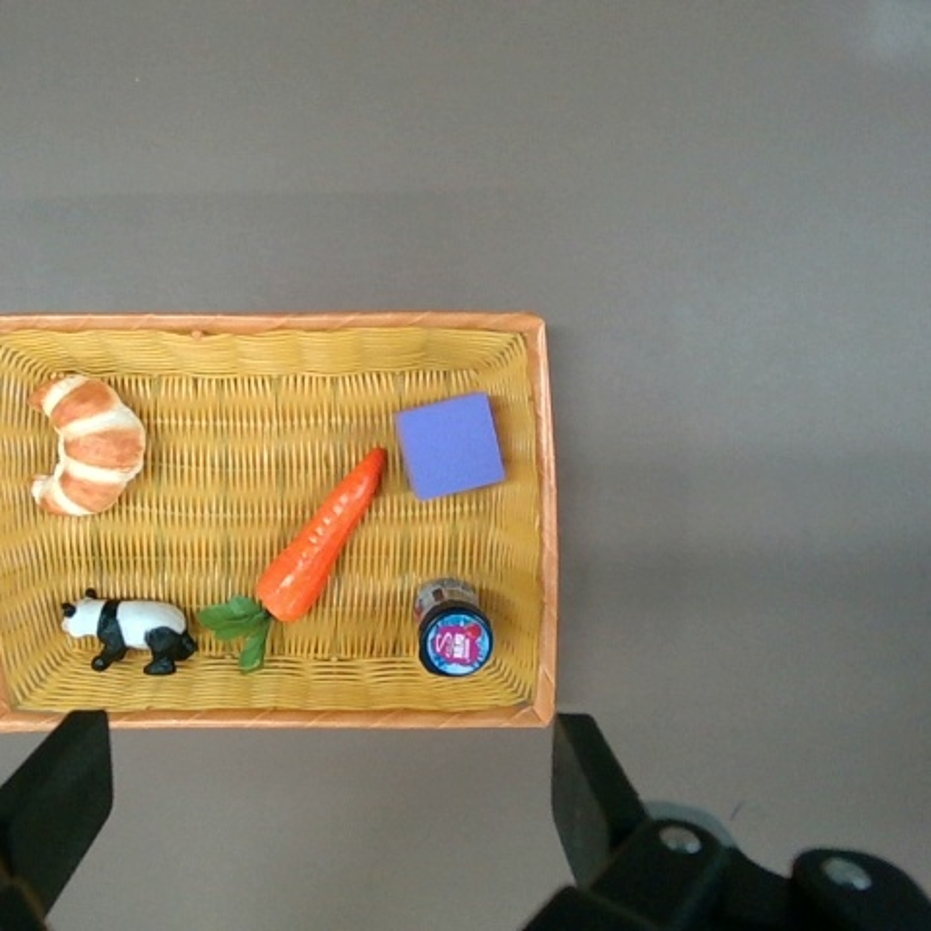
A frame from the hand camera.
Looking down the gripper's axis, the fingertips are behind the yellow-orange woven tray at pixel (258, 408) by 401 mm.
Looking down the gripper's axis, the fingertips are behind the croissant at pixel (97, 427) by 351 mm.
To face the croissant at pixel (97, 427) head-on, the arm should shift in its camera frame up.
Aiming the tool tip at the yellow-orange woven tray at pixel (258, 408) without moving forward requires 79 mm to the left and 76 mm up.
